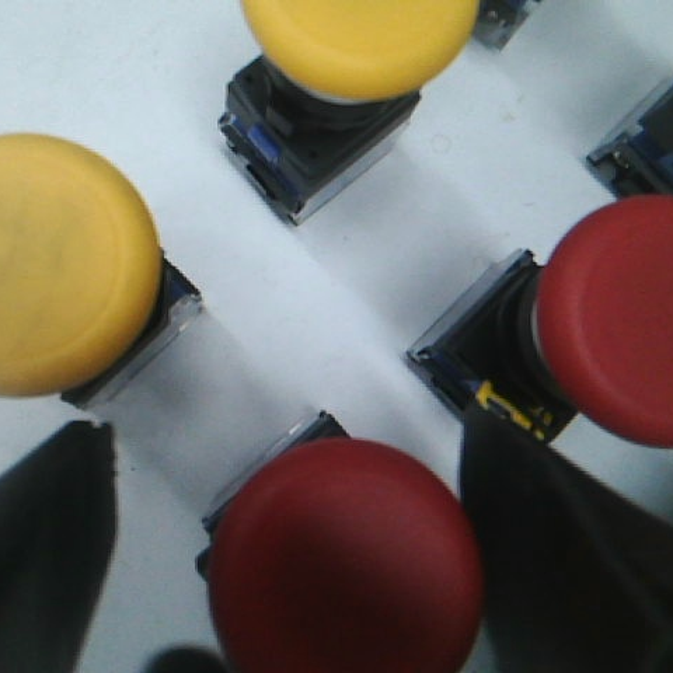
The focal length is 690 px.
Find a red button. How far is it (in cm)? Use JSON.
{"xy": [345, 558], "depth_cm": 9.3}
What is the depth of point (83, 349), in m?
0.095
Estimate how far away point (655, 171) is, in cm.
16.7
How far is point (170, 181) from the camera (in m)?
0.175
